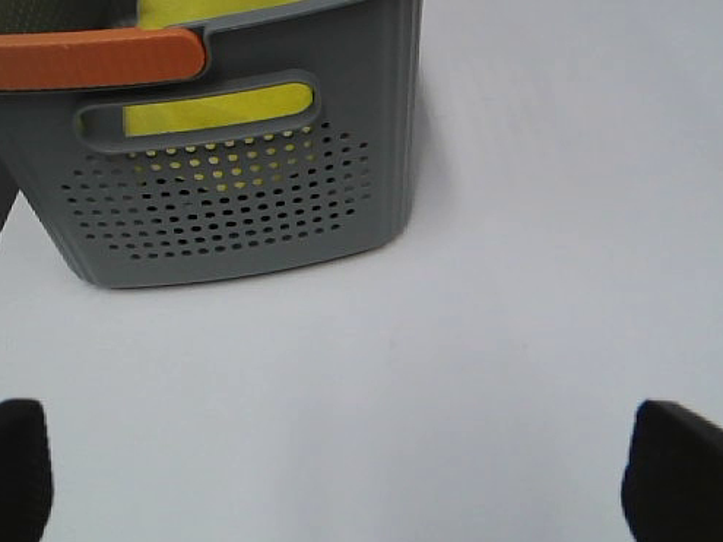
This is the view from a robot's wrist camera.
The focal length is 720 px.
**Question:** Which is further into the scene, the point at (500, 37) or the point at (440, 495)?
**Answer:** Between the point at (500, 37) and the point at (440, 495), the one lying at greater depth is the point at (500, 37).

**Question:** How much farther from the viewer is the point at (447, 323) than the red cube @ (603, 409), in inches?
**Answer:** I don't see the red cube anywhere in the frame.

**Question:** dist the point at (53, 307) to the orange handle @ (38, 51), in inches?
**Answer:** The straight-line distance between the point at (53, 307) and the orange handle @ (38, 51) is 7.8 inches.

